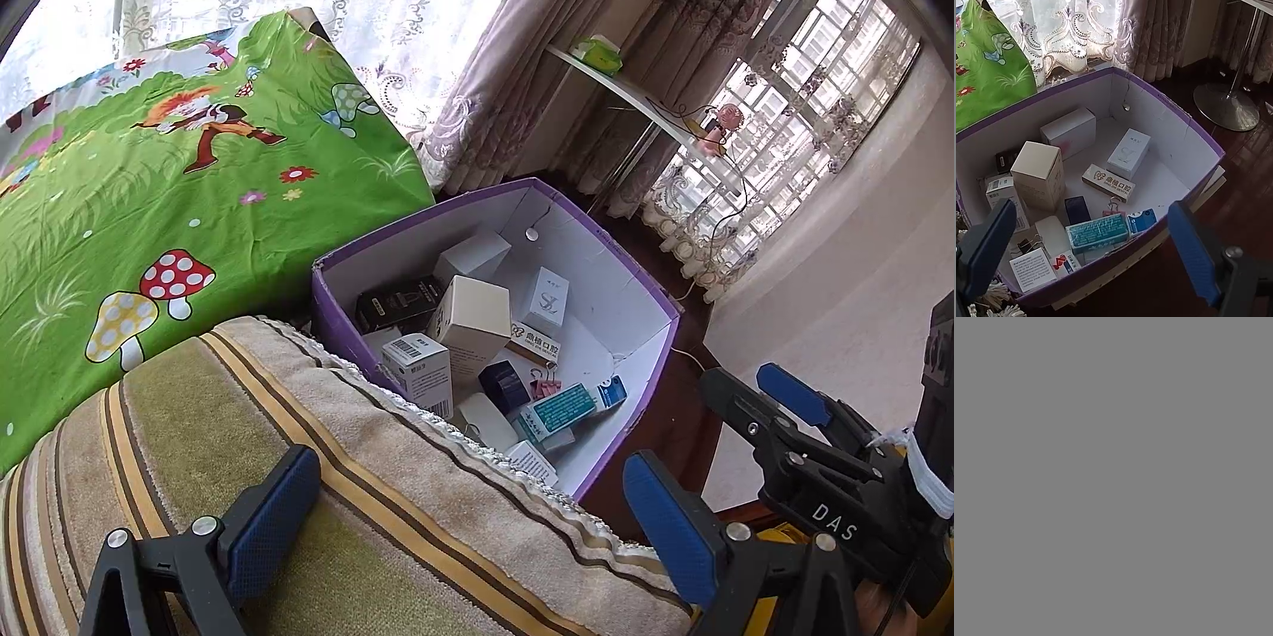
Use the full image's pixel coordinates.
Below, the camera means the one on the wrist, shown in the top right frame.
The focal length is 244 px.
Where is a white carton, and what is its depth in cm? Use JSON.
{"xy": [1069, 127], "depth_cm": 37.6}
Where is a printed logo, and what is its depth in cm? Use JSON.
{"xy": [1099, 176], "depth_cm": 37.3}
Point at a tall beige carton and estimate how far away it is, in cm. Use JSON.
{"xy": [1038, 176], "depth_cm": 28.0}
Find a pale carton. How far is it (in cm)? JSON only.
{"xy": [1128, 153], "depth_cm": 37.7}
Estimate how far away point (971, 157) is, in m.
0.335
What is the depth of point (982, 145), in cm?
34.1
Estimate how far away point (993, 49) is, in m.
0.442
